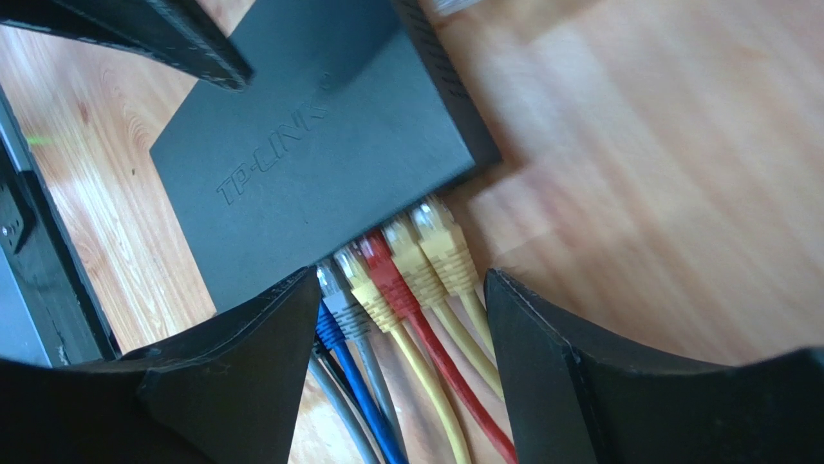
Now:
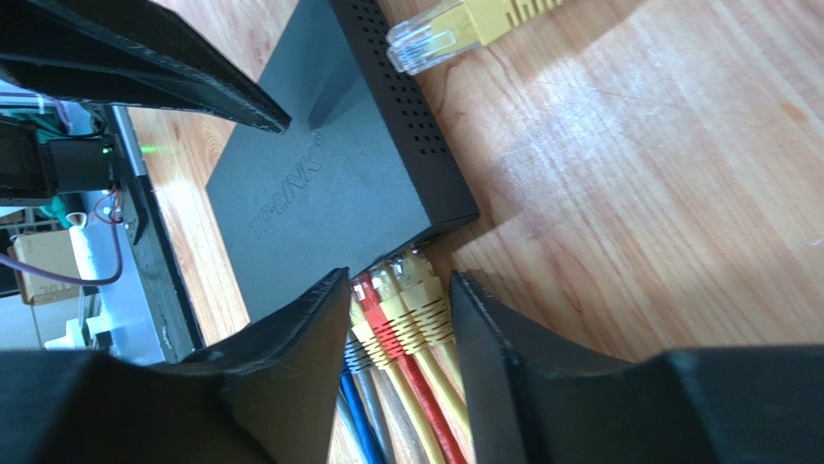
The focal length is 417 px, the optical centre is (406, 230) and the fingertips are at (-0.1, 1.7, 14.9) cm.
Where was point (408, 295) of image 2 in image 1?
[430, 244]
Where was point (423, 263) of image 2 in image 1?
[445, 212]
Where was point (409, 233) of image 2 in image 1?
[445, 175]
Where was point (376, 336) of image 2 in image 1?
[384, 295]
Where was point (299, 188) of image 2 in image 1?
[295, 139]
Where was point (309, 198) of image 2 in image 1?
[309, 149]
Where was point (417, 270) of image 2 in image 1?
[440, 217]
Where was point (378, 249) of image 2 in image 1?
[401, 197]
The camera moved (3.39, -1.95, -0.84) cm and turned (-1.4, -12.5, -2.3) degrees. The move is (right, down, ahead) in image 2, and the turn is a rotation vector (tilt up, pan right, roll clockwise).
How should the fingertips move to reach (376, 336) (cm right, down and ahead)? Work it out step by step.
Same point in image 1: (384, 295)
Lens distortion: small
Corrected for the turn = (384, 295) rotated by (1.4, 12.5, 2.3) degrees = (473, 286)
Parallax in x = 473 - 376 = 97 px
Pixels from centre = 473 - 406 = 67 px
Depth = (focal length * move right - pixels from centre * move ahead) / parallax = (417 * 3.39 - 67 * (-0.84)) / 97 = (1413.63 - (-56.28)) / 97 = 1469.91 / 97 = 15.2 cm
Right of the camera = (x - centre x) * depth / focal length = (376 - 406) * 15.2 / 417 = -1.1 cm
Down from the camera = (y - centre y) * depth / focal length = (336 - 230) * 15.2 / 417 = 3.9 cm
Offset = (right, down, depth) - fingertips = (-1.1, 3.9, 15.2) - (-0.1, 1.7, 14.9) = (-1.0, 2.2, 0.3) cm
Would closing now pinch that exact spot? maybe
